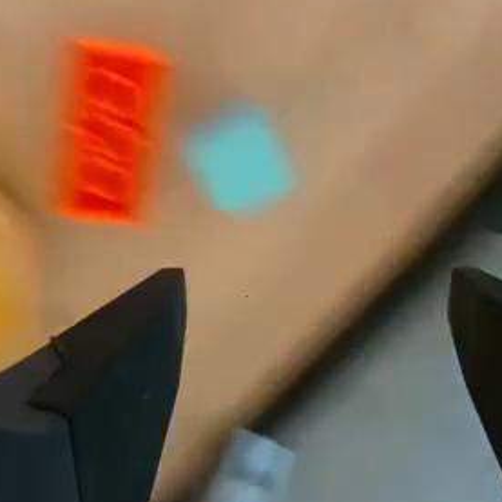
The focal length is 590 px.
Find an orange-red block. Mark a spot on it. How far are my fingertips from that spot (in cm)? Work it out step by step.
Where the fingertips would meet: at (308, 296), depth: about 11.0 cm
Orange-red block: at (109, 129), depth: about 20.7 cm
Forward = object depth - fingertip depth = 20.7 - 11.0 = 9.7 cm
Right of the fingertips: about -6.1 cm
Down from the fingertips: about -4.2 cm
Distance = sqrt(forward^2 + right^2 + down^2) = sqrt(9.7^2 + (-6.1)^2 + (-4.2)^2) = 12.2 cm
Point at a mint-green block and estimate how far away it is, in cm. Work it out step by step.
Pixel: (240, 160)
Edge pixels: (198, 185), (278, 139)
Apparent size = sqrt((278 - 198)^2 + (185 - 139)^2) = 92 px
Actual size: about 3.5 cm
Distance from the camera = focal length * actual size / apparent size = 590 * 3.5 / 92 = 22.4 cm
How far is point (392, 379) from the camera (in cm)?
30.0
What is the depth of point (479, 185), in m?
0.268
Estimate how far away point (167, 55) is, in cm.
22.1
